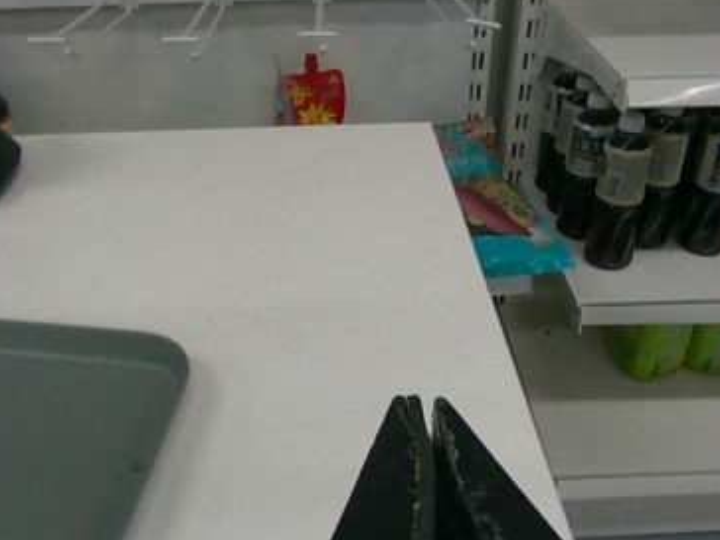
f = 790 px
For this image, determine the depth of the surface at x=540, y=165.
(1) 118.0 cm
(2) 206.9 cm
(1)
Give the range difference of the surface at x=535, y=121 relative to the surface at x=254, y=293.
(1) 106.2 cm
(2) 68.1 cm
(2)
What is the distance between the camera and the surface at x=675, y=493?
(1) 108.3 cm
(2) 415.5 cm
(3) 813.5 cm
(4) 212.2 cm
(1)
what depth is the surface at x=244, y=271 at
(1) 50.7 cm
(2) 31.0 cm
(1)
Give me the range from the camera to the surface at x=717, y=495.
(1) 65.1 cm
(2) 108.8 cm
(3) 303.9 cm
(4) 181.9 cm
(2)
